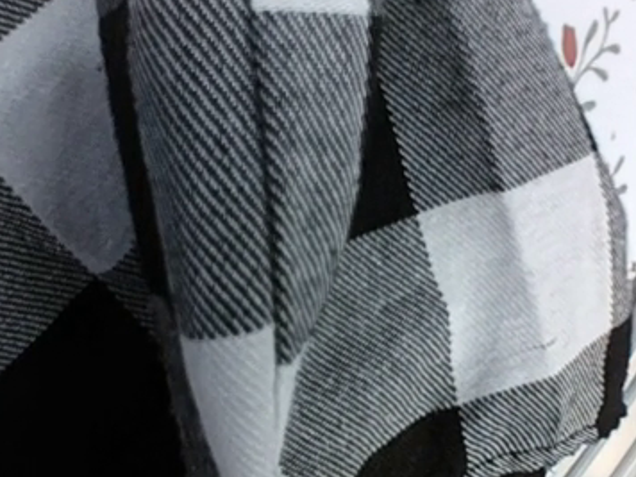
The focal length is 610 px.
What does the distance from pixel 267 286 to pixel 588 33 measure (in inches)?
4.99

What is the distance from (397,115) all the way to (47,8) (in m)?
0.06

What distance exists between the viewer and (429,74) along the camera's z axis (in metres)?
0.09

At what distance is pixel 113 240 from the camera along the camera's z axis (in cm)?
9.1

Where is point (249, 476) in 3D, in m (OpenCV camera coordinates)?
(-0.008, 0.029, 0.070)

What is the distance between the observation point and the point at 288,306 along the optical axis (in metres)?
0.07

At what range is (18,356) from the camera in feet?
0.28

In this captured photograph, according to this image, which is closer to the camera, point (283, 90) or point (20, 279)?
point (283, 90)

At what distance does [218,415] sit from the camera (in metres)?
0.07

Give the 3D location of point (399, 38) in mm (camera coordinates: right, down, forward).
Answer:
(13, -31, 89)

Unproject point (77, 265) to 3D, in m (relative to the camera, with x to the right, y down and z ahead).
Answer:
(-0.037, 0.004, 0.089)

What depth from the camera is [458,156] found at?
0.10 m

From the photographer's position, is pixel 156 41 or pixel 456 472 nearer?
pixel 156 41

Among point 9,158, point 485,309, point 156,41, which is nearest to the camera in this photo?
point 156,41

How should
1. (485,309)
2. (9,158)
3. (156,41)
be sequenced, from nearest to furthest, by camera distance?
(156,41)
(9,158)
(485,309)

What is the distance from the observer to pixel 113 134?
88 mm

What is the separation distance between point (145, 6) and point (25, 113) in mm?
34

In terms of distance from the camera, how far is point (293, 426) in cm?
9.0

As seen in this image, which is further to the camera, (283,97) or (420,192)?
(420,192)

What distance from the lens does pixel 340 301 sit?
9.4 centimetres

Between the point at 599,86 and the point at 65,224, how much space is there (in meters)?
0.14

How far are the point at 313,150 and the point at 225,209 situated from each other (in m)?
0.01
